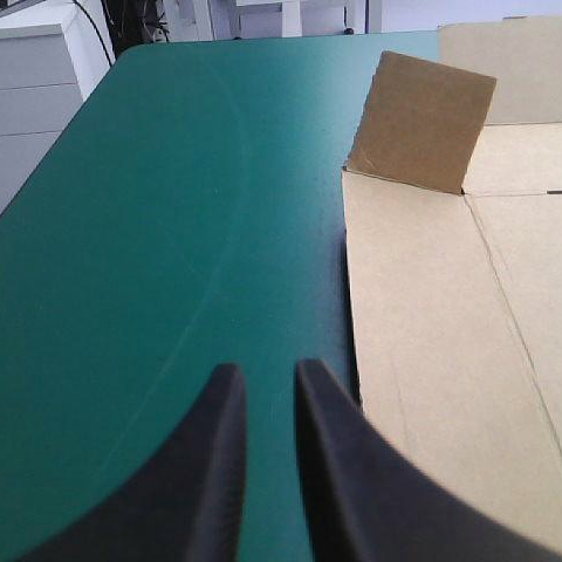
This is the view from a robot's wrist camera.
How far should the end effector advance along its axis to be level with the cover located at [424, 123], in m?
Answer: That'd be 0.323 m.
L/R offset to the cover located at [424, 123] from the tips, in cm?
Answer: Around 11.7 cm to the right.
